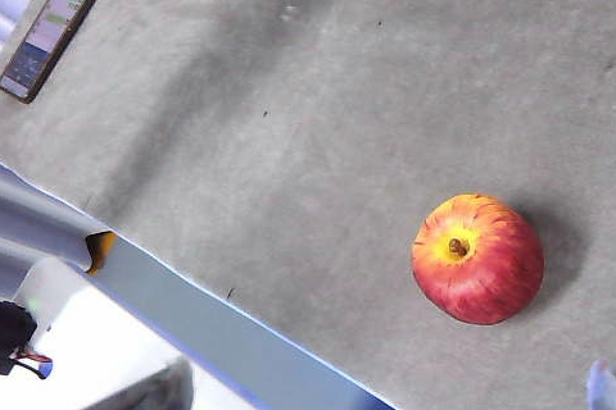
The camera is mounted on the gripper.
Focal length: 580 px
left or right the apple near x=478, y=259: Right.
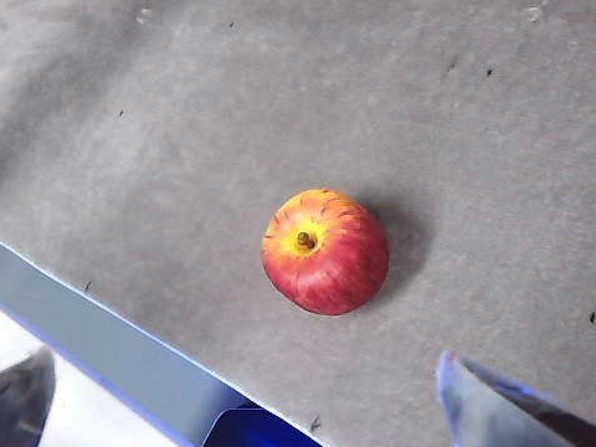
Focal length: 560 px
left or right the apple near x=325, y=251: Right.
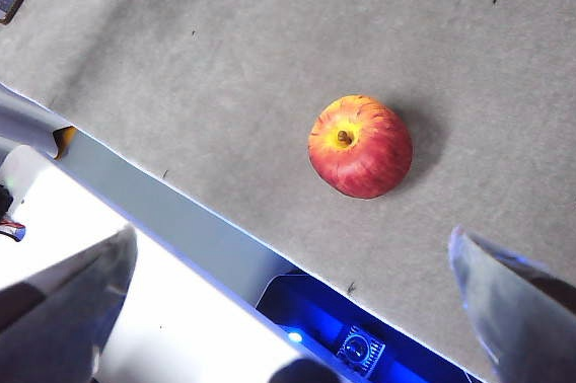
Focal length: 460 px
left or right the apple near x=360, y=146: Right.
